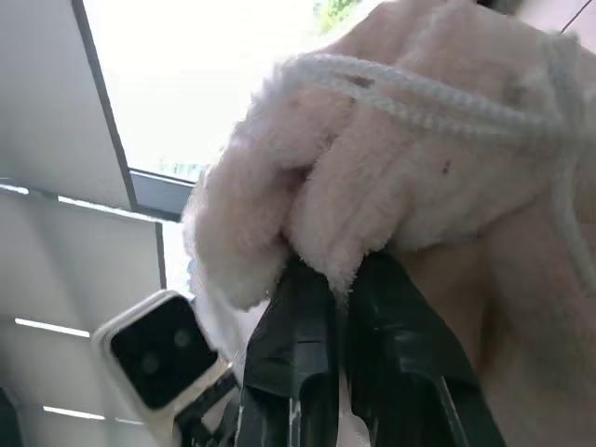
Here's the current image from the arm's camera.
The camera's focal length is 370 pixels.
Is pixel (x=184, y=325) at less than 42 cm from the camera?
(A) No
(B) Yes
B
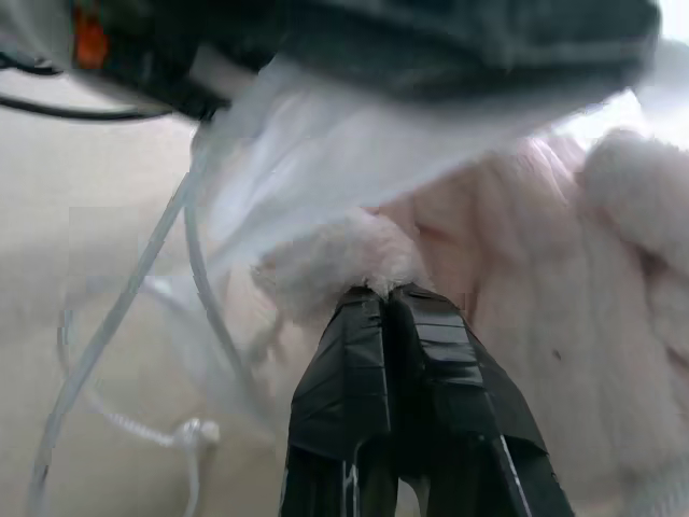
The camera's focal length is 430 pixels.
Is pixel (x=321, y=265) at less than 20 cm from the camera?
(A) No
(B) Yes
B
